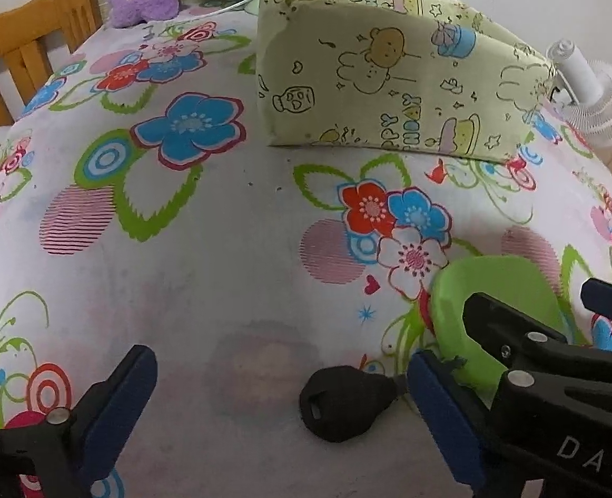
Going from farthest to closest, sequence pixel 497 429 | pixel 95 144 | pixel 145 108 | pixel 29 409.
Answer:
pixel 145 108 > pixel 95 144 > pixel 29 409 > pixel 497 429

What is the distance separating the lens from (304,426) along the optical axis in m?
0.115

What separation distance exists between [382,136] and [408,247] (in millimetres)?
77

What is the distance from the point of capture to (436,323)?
0.140 metres

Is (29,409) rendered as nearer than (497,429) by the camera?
No

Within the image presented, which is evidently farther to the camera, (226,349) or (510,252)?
(510,252)

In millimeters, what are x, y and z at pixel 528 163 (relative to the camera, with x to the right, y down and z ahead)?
(202, -77, 234)

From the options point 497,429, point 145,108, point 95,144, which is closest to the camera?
point 497,429

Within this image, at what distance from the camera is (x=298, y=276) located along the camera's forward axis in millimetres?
153

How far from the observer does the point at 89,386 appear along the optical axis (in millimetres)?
111

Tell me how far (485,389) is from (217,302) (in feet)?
0.430

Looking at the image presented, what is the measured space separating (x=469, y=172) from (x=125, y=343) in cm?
23.9

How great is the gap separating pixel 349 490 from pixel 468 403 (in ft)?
0.225

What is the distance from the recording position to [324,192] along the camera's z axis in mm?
184

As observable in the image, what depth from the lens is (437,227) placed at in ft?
0.587

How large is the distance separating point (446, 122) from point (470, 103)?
0.072 ft

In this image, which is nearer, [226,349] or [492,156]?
[226,349]

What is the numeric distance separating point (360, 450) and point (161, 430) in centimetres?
8.1

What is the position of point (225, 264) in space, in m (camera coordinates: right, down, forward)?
(-0.039, 0.007, 0.153)

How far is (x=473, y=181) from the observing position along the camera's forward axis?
206 millimetres

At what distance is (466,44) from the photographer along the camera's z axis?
0.136 m

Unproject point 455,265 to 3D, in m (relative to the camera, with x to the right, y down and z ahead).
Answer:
(0.079, 0.008, 0.157)

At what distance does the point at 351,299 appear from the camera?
14.9 centimetres
